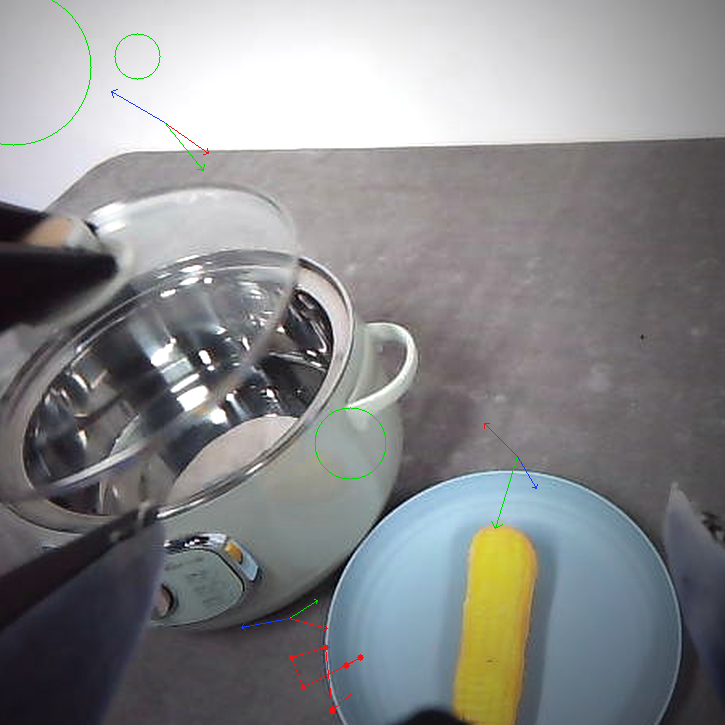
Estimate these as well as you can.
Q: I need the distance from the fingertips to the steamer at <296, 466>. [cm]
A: 27.3
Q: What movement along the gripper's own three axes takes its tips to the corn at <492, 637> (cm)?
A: 3.9 to the right, then 19.4 down, then 19.6 forward
